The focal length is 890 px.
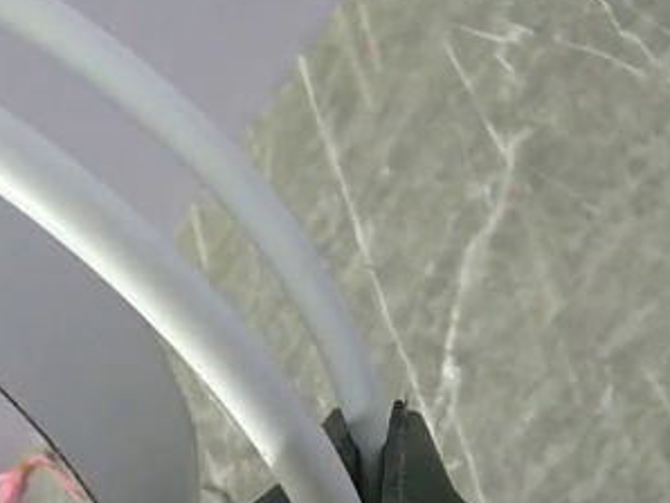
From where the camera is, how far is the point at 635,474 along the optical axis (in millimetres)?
436

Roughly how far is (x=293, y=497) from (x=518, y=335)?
41.8 centimetres

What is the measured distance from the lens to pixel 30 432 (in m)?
0.845

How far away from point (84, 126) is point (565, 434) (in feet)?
1.367

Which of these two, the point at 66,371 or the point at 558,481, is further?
the point at 558,481

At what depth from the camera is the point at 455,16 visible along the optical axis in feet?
1.875

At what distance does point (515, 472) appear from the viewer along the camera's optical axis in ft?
1.587

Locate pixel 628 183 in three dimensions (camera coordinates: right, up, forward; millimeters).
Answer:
(158, 37, 468)

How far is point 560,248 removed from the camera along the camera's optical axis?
489mm

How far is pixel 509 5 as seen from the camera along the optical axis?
543 mm

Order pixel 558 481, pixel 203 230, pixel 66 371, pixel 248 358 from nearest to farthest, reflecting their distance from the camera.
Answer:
pixel 248 358 < pixel 66 371 < pixel 558 481 < pixel 203 230

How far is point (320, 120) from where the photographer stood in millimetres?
640

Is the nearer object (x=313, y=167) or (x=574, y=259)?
(x=574, y=259)

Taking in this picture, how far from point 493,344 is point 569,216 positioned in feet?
0.281

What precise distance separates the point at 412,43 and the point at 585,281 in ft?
0.691

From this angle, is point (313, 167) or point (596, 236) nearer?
point (596, 236)

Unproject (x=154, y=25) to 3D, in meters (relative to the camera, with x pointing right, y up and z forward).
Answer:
(-0.117, 0.146, 0.601)

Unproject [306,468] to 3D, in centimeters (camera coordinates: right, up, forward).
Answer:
(-0.3, -2.4, 9.5)

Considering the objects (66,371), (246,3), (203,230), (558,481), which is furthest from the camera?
(203,230)

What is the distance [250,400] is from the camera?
95 millimetres

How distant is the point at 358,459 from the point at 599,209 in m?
0.387

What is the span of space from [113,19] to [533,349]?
336 mm

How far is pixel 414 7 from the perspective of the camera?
59.6 cm
